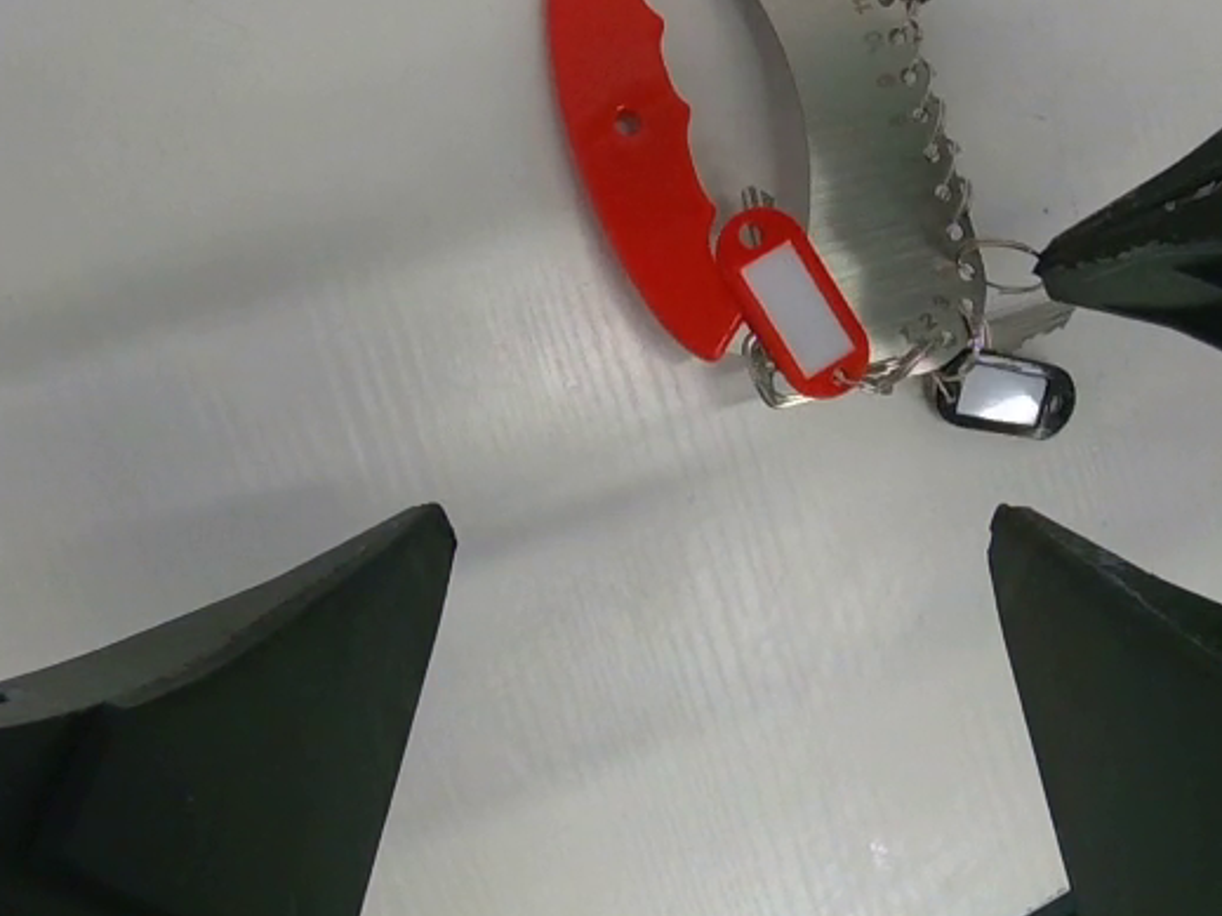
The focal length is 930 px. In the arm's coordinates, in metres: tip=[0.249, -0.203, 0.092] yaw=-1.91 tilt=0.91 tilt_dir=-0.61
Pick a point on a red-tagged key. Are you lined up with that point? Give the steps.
Red-tagged key: pixel (792, 300)
Going straight down, the gripper lands at: (611, 483)
Error right in the image ~ 0.040 m
Error up in the image ~ 0.044 m
Image right, in the arm's axes = (cos(yaw), sin(yaw)) = (cos(-1.91), sin(-1.91)) = (-0.333, -0.943)
Image up, in the arm's axes = (-sin(yaw), cos(yaw)) = (0.943, -0.333)
Move = error right * image right + error up * image up = 0.040 * (-0.333, -0.943) + 0.044 * (0.943, -0.333) = (0.028, -0.052) m
Target = tip + move = (0.249, -0.203) + (0.028, -0.052) = (0.277, -0.255) m
Distance to move = sqrt(0.028**2 + (-0.052)**2) = 0.059 m
Lined up (within 0.02 m)? 0.059 >= 0.02, so no
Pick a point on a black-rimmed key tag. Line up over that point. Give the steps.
Black-rimmed key tag: pixel (990, 392)
Going straight down, the gripper lands at: (611, 483)
Error right in the image ~ 0.107 m
Error up in the image ~ 0.023 m
Image right, in the arm's axes = (cos(yaw), sin(yaw)) = (cos(-1.91), sin(-1.91)) = (-0.333, -0.943)
Image up, in the arm's axes = (-sin(yaw), cos(yaw)) = (0.943, -0.333)
Move = error right * image right + error up * image up = 0.107 * (-0.333, -0.943) + 0.023 * (0.943, -0.333) = (-0.014, -0.109) m
Target = tip + move = (0.249, -0.203) + (-0.014, -0.109) = (0.235, -0.312) m
Distance to move = sqrt((-0.014)**2 + (-0.109)**2) = 0.110 m
Already lined up (within 0.02 m)? 0.110 >= 0.02, so no
